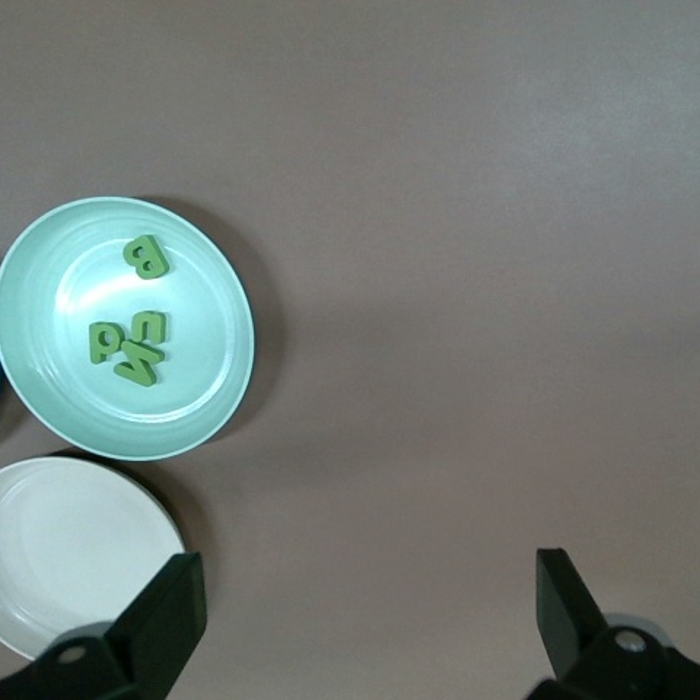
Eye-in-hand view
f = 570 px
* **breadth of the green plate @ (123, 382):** 0.197 m
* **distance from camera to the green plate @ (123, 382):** 0.443 m
